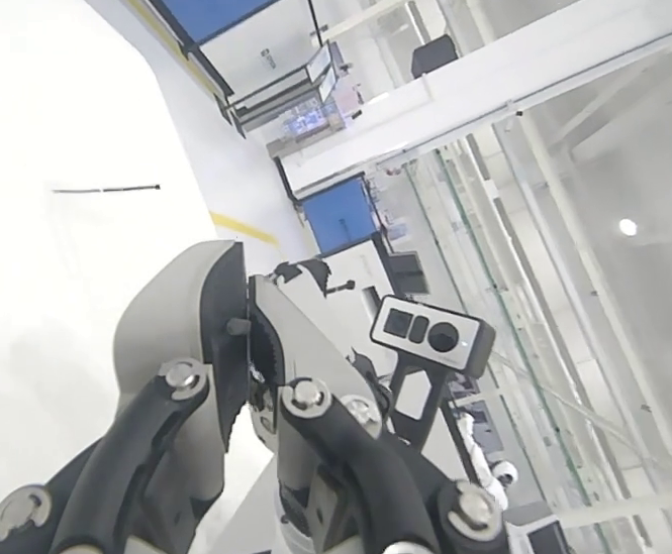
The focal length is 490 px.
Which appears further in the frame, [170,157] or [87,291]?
[170,157]

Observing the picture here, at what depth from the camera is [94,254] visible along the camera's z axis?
334 mm

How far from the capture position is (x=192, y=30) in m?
2.60

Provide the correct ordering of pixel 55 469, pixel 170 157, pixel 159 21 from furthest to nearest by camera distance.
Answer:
pixel 159 21 → pixel 170 157 → pixel 55 469

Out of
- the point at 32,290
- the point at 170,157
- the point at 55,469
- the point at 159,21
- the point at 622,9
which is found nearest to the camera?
the point at 55,469

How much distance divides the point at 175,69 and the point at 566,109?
142.62 inches

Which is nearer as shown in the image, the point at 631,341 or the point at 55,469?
the point at 55,469

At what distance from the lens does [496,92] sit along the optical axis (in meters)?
3.40

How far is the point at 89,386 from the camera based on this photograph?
276 millimetres

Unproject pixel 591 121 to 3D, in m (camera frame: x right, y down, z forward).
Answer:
(2.146, -1.346, 4.439)

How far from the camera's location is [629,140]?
4186mm

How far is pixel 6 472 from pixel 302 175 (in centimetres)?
373.1

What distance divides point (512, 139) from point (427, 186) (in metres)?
0.89

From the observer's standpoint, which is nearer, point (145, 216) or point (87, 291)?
point (87, 291)

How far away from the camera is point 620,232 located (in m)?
4.60

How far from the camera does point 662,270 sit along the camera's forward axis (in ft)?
14.27

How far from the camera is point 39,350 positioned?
245 millimetres

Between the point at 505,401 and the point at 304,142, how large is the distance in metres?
3.50

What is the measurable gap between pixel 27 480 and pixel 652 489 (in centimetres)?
589.7

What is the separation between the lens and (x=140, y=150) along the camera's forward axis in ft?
1.60

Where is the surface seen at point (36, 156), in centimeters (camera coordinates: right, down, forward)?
(-22.1, -9.0, 30.3)

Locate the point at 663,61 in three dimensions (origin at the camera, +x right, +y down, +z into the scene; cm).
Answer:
(225.2, -152.6, 367.5)

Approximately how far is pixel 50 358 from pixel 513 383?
5.66 m
